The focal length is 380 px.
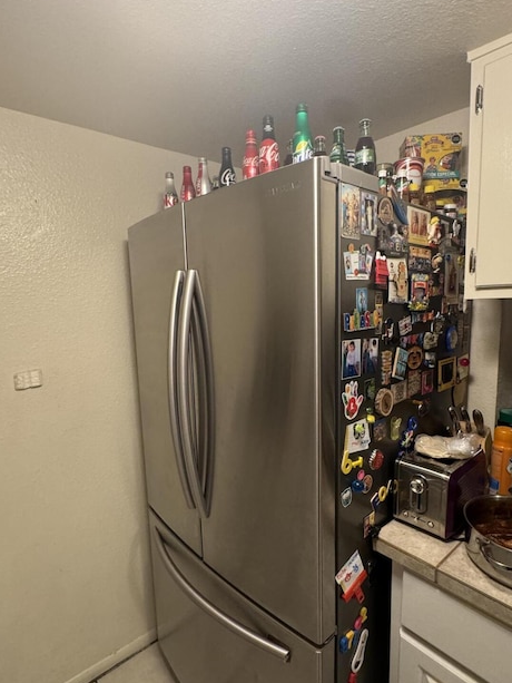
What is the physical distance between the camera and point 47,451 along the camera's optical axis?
152 cm

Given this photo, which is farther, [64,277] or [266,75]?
[64,277]

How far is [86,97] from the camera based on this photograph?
1343mm

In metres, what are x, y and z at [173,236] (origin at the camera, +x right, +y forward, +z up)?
(-0.25, 1.21, 0.32)

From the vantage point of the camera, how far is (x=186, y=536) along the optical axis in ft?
4.36

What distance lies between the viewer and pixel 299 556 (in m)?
0.91

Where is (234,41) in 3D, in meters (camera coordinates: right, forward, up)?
(-0.05, 1.06, 0.80)

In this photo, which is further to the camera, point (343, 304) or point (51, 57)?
point (51, 57)

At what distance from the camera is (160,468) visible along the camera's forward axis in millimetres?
1472

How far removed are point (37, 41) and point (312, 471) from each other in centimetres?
131

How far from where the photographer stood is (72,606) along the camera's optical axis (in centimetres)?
160

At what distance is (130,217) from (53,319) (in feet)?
1.77

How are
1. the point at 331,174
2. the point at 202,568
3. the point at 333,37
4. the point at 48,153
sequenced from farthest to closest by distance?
the point at 48,153 → the point at 202,568 → the point at 333,37 → the point at 331,174

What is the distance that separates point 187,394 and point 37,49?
1.02 meters

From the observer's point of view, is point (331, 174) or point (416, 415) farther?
point (416, 415)

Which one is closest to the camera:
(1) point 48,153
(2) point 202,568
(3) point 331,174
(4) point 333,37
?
(3) point 331,174

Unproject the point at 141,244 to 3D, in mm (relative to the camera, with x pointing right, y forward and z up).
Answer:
(-403, 1408, 343)

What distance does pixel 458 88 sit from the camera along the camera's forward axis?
1.24 meters

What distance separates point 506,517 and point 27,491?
5.45 ft

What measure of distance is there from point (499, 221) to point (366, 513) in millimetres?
873

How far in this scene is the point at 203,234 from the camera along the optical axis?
1.08m

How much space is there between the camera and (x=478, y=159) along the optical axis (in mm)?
1027

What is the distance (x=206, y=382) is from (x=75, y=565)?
3.70 ft
